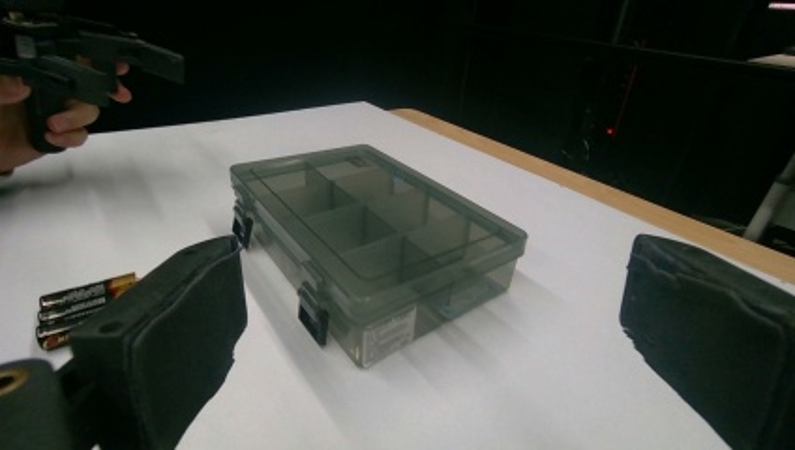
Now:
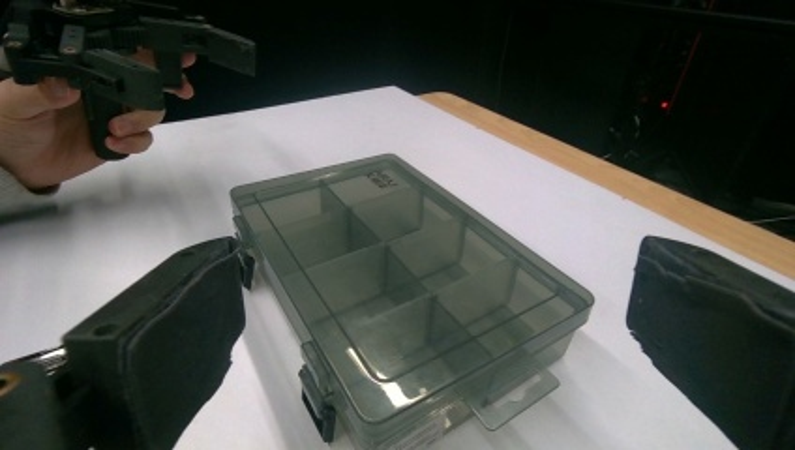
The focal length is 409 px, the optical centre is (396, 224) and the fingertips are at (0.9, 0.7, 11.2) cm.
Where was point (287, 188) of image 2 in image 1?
[279, 166]
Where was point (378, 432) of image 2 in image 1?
[365, 313]
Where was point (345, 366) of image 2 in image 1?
[339, 271]
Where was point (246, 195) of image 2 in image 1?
[246, 172]
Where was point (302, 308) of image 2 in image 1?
[300, 239]
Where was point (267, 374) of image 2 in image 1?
[267, 306]
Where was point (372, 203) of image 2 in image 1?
[351, 178]
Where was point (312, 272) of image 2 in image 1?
[306, 219]
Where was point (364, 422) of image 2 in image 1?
[354, 302]
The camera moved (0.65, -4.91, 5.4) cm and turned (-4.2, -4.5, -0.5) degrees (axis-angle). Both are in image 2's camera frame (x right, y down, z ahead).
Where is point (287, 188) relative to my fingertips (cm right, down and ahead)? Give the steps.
Match in image 1: (279, 166)
Lens distortion: small
Without the rotation = (279, 166) rotated by (4.2, 4.5, 0.5) degrees = (312, 136)
Parallax in y = 136 - 188 = -52 px
Pixels from centre = 136 - 224 = -88 px
Depth = (focal length × move down - pixels from centre × move ahead) / parallax = (409 × (-4.91) - (-88) × 5.4) / (-52) = (-2008.19 - (-475.2)) / (-52) = -1532.99 / (-52) = 29.5 cm
Right of the camera = (x - centre x) × depth / focal length = (287 - 396) × 29.5 / 409 = -7.9 cm
Down from the camera = (y - centre y) × depth / focal length = (188 - 224) × 29.5 / 409 = -2.6 cm
From the fingertips = (right, down, depth) - fingertips = (-7.9, -2.6, 29.5) - (0.9, 0.7, 11.2) = (-8.8, -3.3, 18.3) cm
Would closing now pinch that exact spot? no
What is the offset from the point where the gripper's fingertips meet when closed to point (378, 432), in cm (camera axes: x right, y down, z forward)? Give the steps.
Match in image 1: (365, 313)
Lens distortion: small
Without the rotation = (365, 313) rotated by (4.2, 4.5, 0.5) degrees = (397, 282)
Parallax in y = 282 - 432 = -150 px
Pixels from centre = 282 - 224 = 58 px
Depth = (focal length × move down - pixels from centre × move ahead) / parallax = (409 × (-4.91) - 58 × 5.4) / (-150) = (-2008.19 - 313.2) / (-150) = -2321.39 / (-150) = 15.5 cm
Right of the camera = (x - centre x) × depth / focal length = (378 - 396) × 15.5 / 409 = -0.7 cm
Down from the camera = (y - centre y) × depth / focal length = (432 - 224) × 15.5 / 409 = 7.9 cm
From the fingertips = (right, down, depth) - fingertips = (-0.7, 7.9, 15.5) - (0.9, 0.7, 11.2) = (-1.6, 7.2, 4.3) cm
Would closing now pinch that exact spot? no
